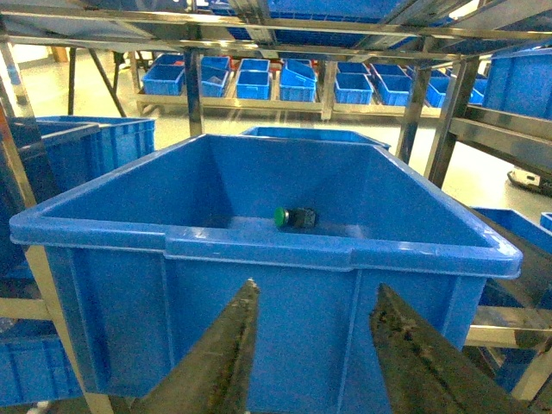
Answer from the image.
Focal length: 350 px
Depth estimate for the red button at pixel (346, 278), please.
not in frame
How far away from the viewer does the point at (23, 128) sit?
0.349 m
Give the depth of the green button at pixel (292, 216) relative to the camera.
0.657 m
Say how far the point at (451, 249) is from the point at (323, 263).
0.085 m
